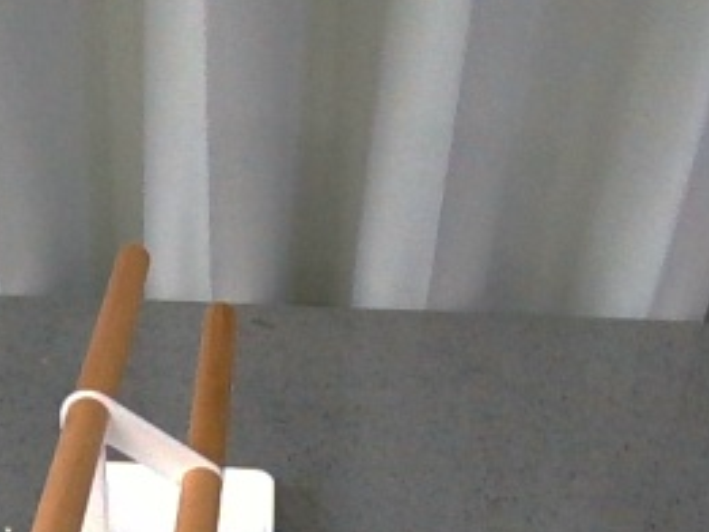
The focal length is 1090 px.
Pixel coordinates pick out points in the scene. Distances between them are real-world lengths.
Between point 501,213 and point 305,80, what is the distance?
151 millimetres

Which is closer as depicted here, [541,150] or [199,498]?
[199,498]

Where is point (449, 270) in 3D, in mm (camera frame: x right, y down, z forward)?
(60, 4, 714)

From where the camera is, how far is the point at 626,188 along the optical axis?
70.9 cm

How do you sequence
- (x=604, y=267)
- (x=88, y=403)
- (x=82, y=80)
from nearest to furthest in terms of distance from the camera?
(x=88, y=403) < (x=82, y=80) < (x=604, y=267)

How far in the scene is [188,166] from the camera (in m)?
0.669

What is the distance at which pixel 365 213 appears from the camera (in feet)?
2.306

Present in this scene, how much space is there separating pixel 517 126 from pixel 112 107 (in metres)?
0.247

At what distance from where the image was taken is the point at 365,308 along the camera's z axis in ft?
2.414

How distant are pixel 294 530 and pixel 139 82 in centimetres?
29.5

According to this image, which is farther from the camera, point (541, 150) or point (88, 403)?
point (541, 150)

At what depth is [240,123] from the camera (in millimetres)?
655

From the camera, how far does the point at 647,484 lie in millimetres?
579

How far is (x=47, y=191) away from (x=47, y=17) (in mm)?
111

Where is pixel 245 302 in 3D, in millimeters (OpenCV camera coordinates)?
(-73, 25, 724)

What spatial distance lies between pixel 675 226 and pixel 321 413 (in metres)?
0.256

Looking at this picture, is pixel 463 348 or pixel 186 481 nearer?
pixel 186 481

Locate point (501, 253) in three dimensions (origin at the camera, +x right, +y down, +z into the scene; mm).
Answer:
(94, -7, 726)

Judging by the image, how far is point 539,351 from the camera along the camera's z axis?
70.3 centimetres

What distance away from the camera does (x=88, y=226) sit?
2.345ft

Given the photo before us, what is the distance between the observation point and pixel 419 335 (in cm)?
70.8

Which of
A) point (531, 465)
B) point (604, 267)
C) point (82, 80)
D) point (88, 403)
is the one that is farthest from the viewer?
point (604, 267)

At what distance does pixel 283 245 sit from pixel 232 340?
0.284m
